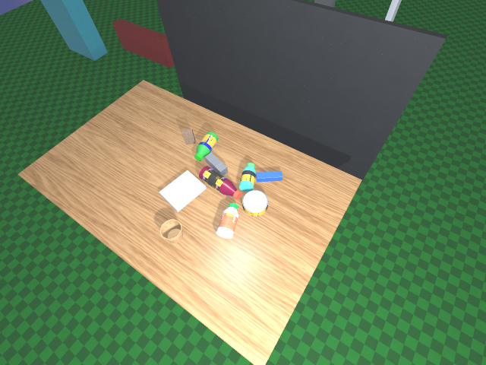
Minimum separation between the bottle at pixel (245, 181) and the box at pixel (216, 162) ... 5.7 centimeters
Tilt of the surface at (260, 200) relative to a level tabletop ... 0 deg
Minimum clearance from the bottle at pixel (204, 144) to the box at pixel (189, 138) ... 3.3 centimeters
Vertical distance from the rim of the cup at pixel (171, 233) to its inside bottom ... 5.0 centimeters
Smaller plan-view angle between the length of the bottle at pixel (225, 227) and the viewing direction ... 18 deg
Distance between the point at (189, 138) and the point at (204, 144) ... 8.4 centimeters
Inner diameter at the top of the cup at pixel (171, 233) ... 6.1 centimeters
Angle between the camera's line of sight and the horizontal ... 57 deg
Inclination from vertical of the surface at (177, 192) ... 90 deg
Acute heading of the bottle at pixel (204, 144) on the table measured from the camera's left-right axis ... 66 deg
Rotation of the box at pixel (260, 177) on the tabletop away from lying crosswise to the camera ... 2 deg
